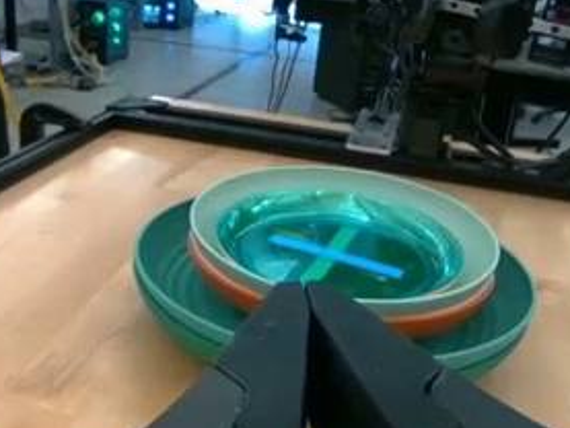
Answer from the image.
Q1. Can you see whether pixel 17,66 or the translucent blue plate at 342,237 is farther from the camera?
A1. pixel 17,66

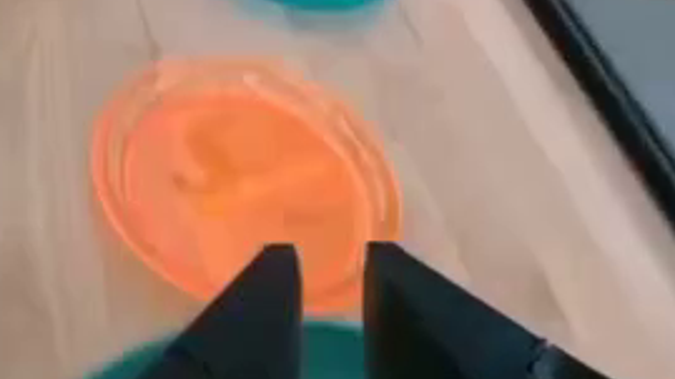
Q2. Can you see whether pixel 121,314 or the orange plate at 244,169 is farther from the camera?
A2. the orange plate at 244,169

